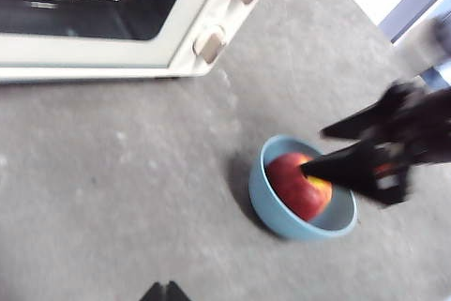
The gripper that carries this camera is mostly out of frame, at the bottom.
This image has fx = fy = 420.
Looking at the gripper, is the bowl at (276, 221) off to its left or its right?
Right, no doubt.
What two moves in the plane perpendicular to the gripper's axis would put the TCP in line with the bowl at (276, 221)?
You'd move 11.1 cm to the right and 10.9 cm down.
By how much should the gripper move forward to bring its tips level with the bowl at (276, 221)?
28.8 cm or so.
